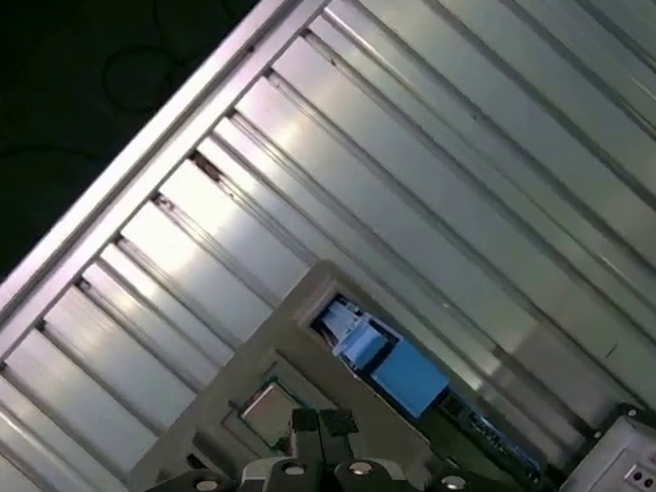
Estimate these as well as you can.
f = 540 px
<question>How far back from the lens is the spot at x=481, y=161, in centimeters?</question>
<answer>It's roughly 39.7 cm from the lens.</answer>
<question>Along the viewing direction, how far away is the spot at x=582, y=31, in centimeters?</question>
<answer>Roughly 40.7 cm from the viewpoint.</answer>
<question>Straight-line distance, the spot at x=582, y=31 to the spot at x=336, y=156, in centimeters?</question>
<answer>It's about 20.9 cm.</answer>
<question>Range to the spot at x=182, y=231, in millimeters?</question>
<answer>It's about 371 mm away.</answer>
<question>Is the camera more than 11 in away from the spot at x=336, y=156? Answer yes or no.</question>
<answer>yes</answer>
